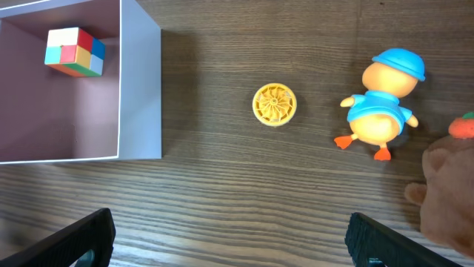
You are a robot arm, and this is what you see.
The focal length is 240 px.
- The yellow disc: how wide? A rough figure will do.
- 5 cm.
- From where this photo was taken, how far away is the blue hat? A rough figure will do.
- 24 cm.
